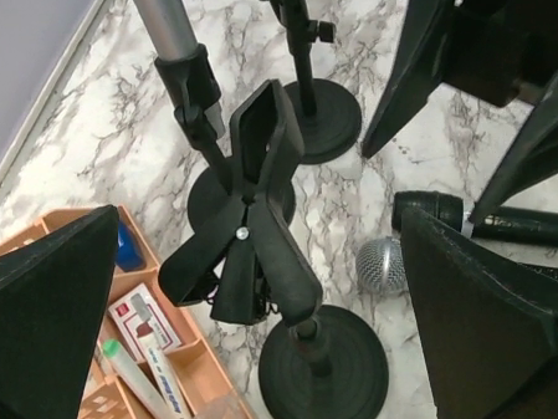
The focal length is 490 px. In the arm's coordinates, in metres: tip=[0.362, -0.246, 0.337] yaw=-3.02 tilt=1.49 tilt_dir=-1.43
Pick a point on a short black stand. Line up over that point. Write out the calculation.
Short black stand: at (322, 379)
Spot straight below the gripper: (263, 230)
Gap right in the picture ≈ -0.010 m, ignoring height (the point only appears right of the landing spot because of the viewpoint)
Gap up in the picture ≈ 0.012 m, ignoring height (the point only appears below the landing spot because of the viewpoint)
Picture right, in the arm's axes = (cos(yaw), sin(yaw)) = (cos(-3.02), sin(-3.02)) = (-0.993, -0.121)
Picture up, in the arm's axes = (-sin(yaw), cos(yaw)) = (0.121, -0.993)
Move = gap right × picture right + gap up × picture up = -0.010 × (-0.993, -0.121) + 0.012 × (0.121, -0.993) = (0.011, -0.011) m
New position = tip + move = (0.362, -0.246) + (0.011, -0.011) = (0.373, -0.257) m
Distance to move = √(0.011² + (-0.011)²) = 0.016 m
Lined up to begin with (within 0.02 m)? 0.016 < 0.02, so yes
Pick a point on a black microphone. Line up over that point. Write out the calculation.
Black microphone: at (521, 226)
Spot straight below the gripper: (263, 230)
Gap right in the picture ≈ 0.174 m
Gap up in the picture ≈ 0.129 m
Picture right, in the arm's axes = (cos(yaw), sin(yaw)) = (cos(-3.02), sin(-3.02)) = (-0.993, -0.121)
Picture up, in the arm's axes = (-sin(yaw), cos(yaw)) = (0.121, -0.993)
Move = gap right × picture right + gap up × picture up = 0.174 × (-0.993, -0.121) + 0.129 × (0.121, -0.993) = (-0.157, -0.149) m
New position = tip + move = (0.362, -0.246) + (-0.157, -0.149) = (0.205, -0.395) m
Distance to move = √((-0.157)² + (-0.149)²) = 0.216 m
Lined up to begin with (within 0.02 m)? 0.216 ≥ 0.02, so no
